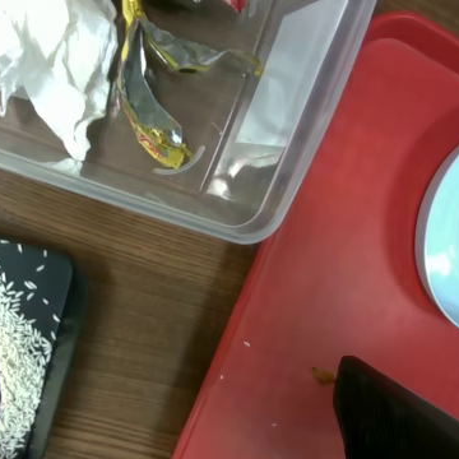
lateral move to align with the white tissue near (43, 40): 6.8 cm to the left
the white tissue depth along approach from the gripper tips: 17.4 cm
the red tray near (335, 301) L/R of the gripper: Right
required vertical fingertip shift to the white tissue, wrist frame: 6.7 cm up
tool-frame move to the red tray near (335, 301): 13.0 cm to the right / 12.0 cm down / 19.5 cm forward
